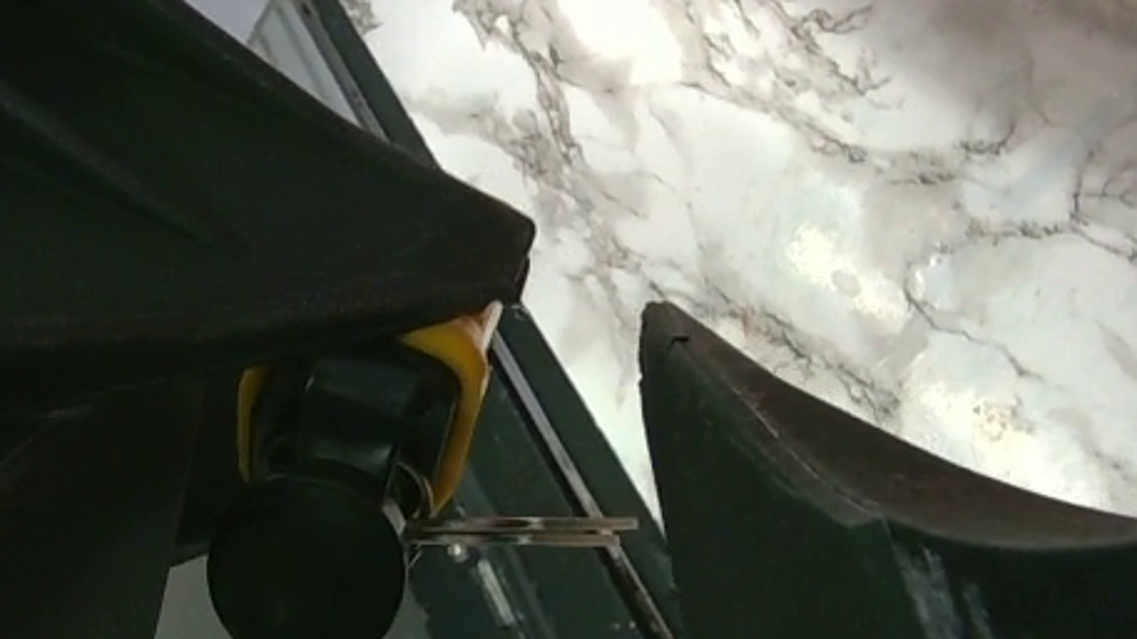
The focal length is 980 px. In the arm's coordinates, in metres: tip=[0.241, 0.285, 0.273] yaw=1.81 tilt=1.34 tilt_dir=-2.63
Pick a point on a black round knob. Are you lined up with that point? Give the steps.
Black round knob: pixel (307, 550)
Spot straight below the gripper: (419, 323)
Offset right in the picture ≈ 0.021 m, ignoring height (the point only appears left of the landing spot because of the viewpoint)
Offset up in the picture ≈ -0.033 m
Picture right, in the arm's axes = (cos(yaw), sin(yaw)) = (cos(1.81), sin(1.81)) = (-0.237, 0.972)
Picture up, in the arm's axes = (-sin(yaw), cos(yaw)) = (-0.972, -0.237)
Move = offset right × picture right + offset up × picture up = 0.021 × (-0.237, 0.972) + (-0.033) × (-0.972, -0.237) = (0.027, 0.028) m
Target = tip + move = (0.241, 0.285) + (0.027, 0.028) = (0.268, 0.313) m
Length of the move = √(0.027² + 0.028²) = 0.039 m
Lined up (within 0.02 m)? 0.039 ≥ 0.02, so no
